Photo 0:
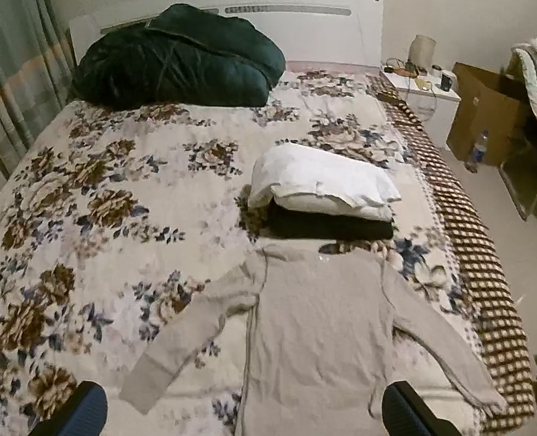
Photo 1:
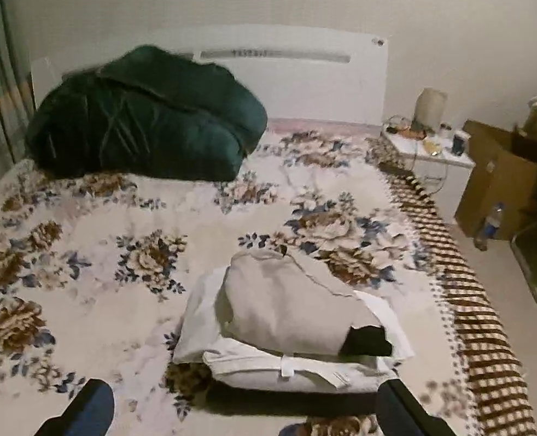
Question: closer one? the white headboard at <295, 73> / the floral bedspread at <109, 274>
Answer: the floral bedspread

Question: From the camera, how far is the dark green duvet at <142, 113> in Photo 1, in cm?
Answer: 104.8 centimeters

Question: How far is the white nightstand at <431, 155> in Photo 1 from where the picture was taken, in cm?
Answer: 147.6 centimeters

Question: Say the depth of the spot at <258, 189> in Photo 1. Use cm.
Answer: 104.0 centimeters

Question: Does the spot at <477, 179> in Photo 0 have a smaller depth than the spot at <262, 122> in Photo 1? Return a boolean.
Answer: false

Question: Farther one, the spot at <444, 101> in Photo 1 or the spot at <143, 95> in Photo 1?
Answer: the spot at <444, 101> in Photo 1

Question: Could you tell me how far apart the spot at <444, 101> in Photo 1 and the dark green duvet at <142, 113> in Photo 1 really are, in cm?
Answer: 148.3 centimeters

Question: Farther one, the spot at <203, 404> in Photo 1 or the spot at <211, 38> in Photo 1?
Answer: the spot at <211, 38> in Photo 1

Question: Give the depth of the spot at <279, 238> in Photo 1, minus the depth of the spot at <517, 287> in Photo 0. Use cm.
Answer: -49.7 centimeters

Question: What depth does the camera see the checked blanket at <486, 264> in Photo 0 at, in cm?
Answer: 78.1 centimeters

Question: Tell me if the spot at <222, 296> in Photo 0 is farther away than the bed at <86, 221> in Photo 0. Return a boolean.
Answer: false

